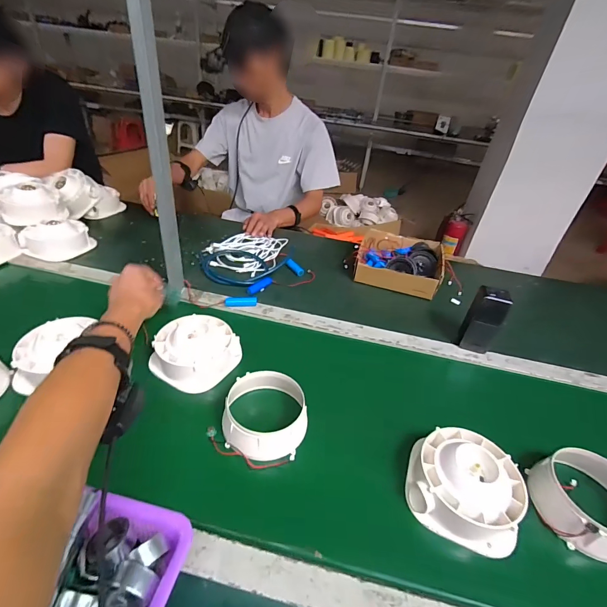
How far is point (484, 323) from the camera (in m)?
0.64
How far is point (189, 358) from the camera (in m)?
0.58
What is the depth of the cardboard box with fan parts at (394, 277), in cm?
89.8
